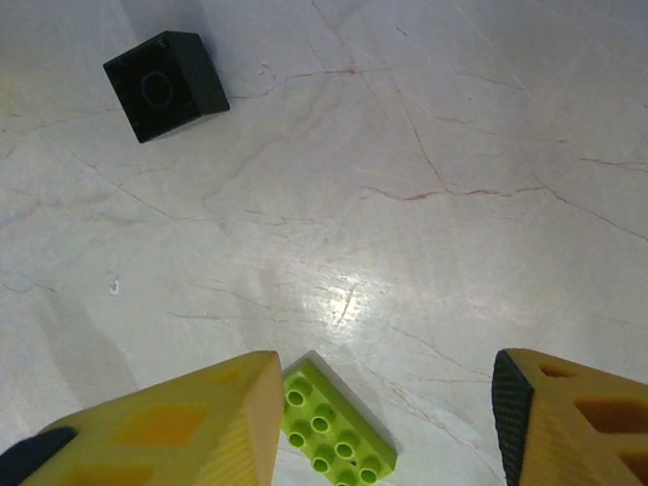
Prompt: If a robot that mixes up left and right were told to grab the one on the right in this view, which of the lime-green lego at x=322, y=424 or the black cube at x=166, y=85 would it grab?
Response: the black cube

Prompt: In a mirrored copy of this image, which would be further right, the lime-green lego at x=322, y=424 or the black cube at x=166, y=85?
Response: the black cube

